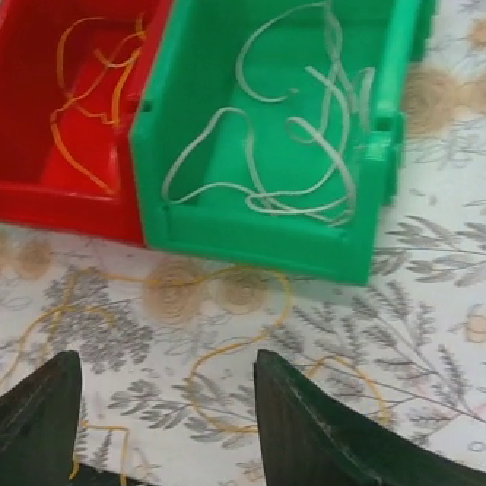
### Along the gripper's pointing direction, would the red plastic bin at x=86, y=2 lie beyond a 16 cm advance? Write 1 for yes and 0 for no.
1

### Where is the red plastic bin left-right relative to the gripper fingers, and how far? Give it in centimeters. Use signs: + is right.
-5.7

